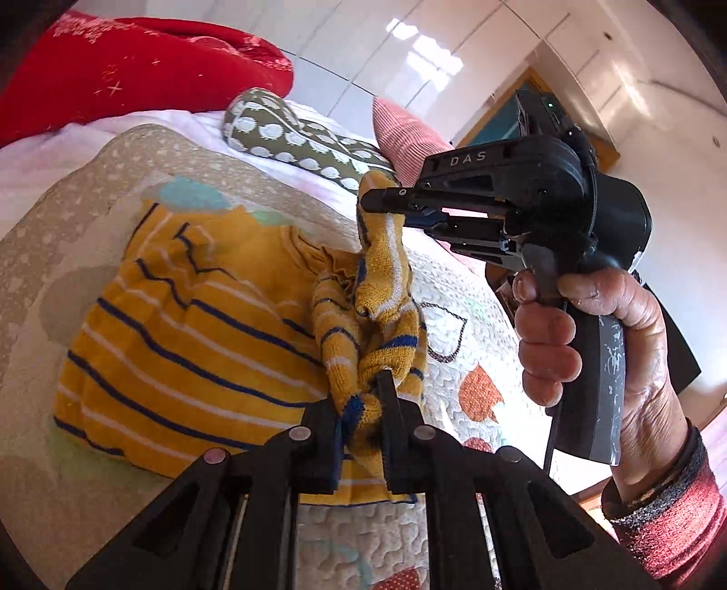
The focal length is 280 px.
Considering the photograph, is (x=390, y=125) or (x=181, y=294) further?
(x=390, y=125)

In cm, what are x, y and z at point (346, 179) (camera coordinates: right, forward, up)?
(-3.1, 54.1, 26.3)

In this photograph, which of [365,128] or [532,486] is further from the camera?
[365,128]

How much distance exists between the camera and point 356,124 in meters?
1.707

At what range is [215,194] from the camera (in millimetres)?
307

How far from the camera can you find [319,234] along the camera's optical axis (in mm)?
372

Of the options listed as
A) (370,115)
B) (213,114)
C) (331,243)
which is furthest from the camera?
(370,115)

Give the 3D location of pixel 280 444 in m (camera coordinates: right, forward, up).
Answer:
(-0.024, 0.073, -0.041)

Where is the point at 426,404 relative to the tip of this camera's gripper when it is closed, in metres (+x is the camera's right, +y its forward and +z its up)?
(0.073, 0.160, -0.075)

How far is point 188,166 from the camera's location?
30.1cm

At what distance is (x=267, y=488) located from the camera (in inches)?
2.14

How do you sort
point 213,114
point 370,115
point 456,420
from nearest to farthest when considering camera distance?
1. point 456,420
2. point 213,114
3. point 370,115

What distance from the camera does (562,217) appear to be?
0.349 feet

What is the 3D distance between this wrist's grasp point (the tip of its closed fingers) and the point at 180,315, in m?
0.134

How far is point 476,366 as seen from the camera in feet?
1.308

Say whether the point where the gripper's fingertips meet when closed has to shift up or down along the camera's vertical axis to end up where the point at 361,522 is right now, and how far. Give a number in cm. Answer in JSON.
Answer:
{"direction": "down", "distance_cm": 12.9}

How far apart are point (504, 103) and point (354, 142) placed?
269.0cm

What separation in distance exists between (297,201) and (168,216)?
0.220 m

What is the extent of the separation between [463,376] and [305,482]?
348 mm

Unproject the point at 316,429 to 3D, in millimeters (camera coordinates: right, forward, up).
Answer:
(-15, 85, -41)

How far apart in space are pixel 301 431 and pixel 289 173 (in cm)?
49.3

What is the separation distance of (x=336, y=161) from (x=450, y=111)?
173.4cm

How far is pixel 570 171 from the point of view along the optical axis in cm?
8.4

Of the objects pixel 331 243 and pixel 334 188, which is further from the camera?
pixel 334 188

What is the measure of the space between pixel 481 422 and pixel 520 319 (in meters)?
0.257

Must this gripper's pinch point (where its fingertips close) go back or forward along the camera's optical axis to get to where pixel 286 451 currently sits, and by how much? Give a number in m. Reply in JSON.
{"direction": "back", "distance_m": 0.061}

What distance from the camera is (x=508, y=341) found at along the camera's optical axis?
1.698 ft
